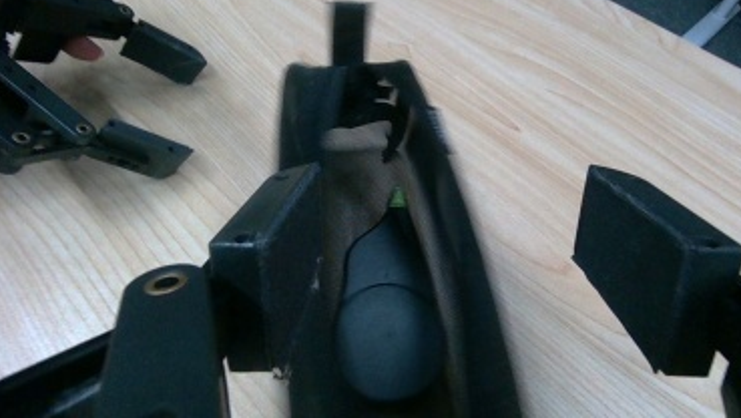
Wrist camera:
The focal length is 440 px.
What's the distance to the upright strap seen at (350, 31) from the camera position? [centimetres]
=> 19.2 centimetres
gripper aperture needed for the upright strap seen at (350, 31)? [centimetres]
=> 1.5 centimetres
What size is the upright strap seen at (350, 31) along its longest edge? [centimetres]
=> 2.7 centimetres
